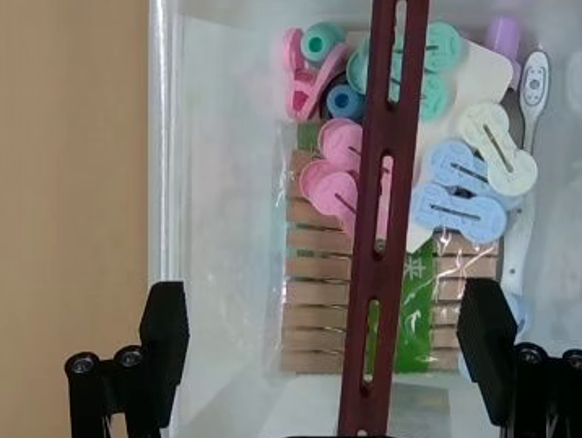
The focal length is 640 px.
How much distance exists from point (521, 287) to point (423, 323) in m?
0.063

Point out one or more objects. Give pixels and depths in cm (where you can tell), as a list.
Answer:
- basket (161,88): 26.2 cm
- handle (395,88)

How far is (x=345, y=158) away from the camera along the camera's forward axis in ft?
1.158

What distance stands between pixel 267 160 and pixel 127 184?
14.4 cm

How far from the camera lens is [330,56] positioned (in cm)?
36.3

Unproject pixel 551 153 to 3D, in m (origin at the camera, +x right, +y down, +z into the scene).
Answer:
(0.150, -0.037, 0.369)

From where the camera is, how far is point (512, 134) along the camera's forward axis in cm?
37.0

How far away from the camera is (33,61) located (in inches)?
18.66

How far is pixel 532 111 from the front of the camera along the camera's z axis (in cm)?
36.4

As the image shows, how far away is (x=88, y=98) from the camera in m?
0.470

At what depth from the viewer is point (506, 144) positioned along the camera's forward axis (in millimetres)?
347

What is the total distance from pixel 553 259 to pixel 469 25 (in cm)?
14.5

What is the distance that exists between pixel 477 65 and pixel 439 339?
0.524 feet

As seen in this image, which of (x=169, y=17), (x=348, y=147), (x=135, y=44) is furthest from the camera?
(x=135, y=44)

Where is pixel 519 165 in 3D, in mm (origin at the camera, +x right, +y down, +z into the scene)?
(123, -29, 345)

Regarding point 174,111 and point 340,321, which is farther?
point 340,321

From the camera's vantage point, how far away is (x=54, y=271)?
0.499m

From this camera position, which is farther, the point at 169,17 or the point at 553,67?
the point at 553,67
